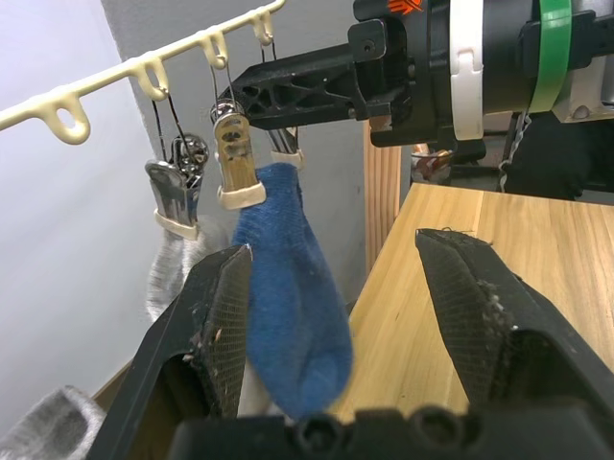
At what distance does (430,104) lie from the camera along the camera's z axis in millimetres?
150

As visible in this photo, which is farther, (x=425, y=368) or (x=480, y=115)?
(x=425, y=368)

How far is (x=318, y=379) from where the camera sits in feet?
0.80

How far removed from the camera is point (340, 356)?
25.4 cm

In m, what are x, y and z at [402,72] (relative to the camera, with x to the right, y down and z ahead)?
(0.038, -0.063, 0.151)

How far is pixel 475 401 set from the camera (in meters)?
0.07

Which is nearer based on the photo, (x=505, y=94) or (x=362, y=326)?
(x=505, y=94)

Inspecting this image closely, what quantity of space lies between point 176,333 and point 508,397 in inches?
2.42

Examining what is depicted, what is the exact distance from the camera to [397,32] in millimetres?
147

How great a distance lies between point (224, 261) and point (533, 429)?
64mm

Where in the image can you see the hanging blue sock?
(288, 287)

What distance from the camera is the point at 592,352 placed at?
0.197 ft

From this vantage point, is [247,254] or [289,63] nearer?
[247,254]

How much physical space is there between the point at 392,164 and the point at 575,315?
0.24 metres

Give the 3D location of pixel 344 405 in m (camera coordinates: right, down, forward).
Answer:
(0.027, 0.137, 0.283)

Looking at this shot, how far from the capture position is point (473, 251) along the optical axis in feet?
0.26

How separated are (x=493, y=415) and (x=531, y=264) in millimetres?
400

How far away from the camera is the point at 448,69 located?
13.6 cm
